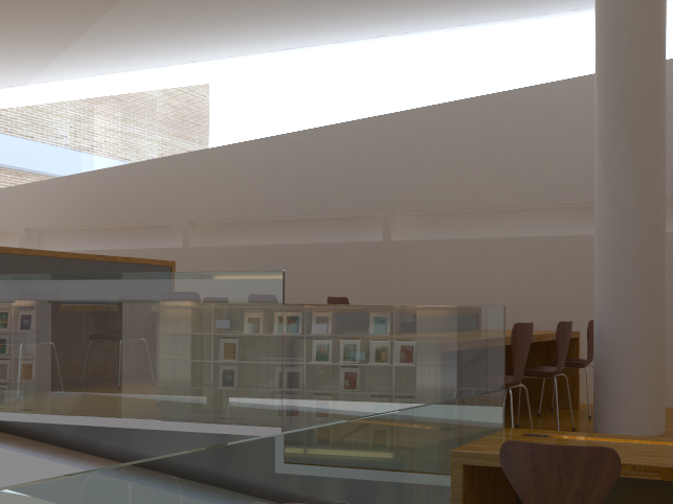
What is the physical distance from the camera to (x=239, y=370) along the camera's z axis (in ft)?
15.1

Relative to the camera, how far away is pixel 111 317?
489 centimetres

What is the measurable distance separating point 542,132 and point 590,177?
0.56 meters

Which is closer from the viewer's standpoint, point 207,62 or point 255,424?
point 255,424

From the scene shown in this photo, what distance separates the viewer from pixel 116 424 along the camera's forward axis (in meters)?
4.84

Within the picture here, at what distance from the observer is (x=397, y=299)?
327 inches

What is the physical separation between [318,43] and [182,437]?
15.9 ft

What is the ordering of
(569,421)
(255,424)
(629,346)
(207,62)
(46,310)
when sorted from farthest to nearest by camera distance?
(207,62) > (569,421) > (629,346) > (46,310) > (255,424)

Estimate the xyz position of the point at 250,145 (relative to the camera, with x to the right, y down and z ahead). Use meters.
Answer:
(-0.83, -1.03, 9.08)

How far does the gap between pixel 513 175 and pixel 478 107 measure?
68cm

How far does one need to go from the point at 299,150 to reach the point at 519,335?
460 cm

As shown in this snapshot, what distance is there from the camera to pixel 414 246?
8.27 meters

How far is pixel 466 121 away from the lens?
8126mm

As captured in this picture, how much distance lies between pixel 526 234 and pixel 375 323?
4017 mm

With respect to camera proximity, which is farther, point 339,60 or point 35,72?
point 35,72

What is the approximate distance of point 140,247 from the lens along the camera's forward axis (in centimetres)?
988

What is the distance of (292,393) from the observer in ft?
14.7

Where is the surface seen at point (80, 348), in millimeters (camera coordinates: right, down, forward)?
(-1372, 519, 4951)

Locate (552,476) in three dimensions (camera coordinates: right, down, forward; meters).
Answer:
(0.69, 0.72, 2.94)

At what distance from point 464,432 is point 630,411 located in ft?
7.39

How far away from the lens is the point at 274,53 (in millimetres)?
9110

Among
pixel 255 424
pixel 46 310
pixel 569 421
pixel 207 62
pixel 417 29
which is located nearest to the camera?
pixel 255 424

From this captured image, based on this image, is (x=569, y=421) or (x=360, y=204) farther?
(x=360, y=204)
